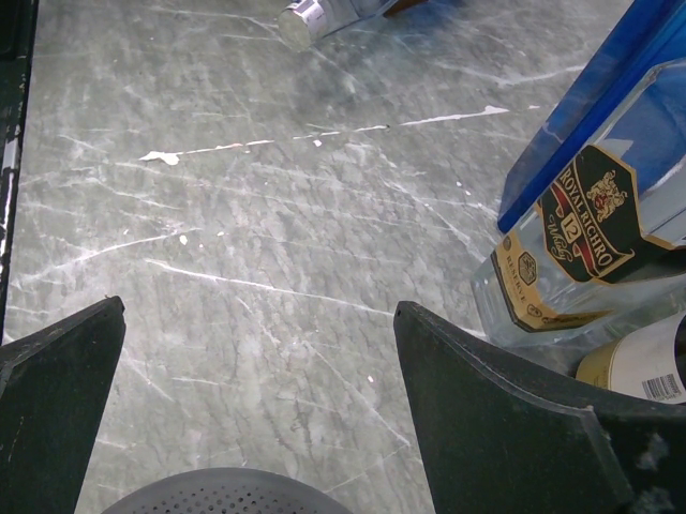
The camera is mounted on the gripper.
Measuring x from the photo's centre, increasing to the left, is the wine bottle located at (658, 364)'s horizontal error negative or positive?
negative
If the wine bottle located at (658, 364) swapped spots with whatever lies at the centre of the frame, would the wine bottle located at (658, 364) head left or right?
left
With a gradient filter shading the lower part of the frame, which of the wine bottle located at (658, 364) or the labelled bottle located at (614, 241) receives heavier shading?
the wine bottle
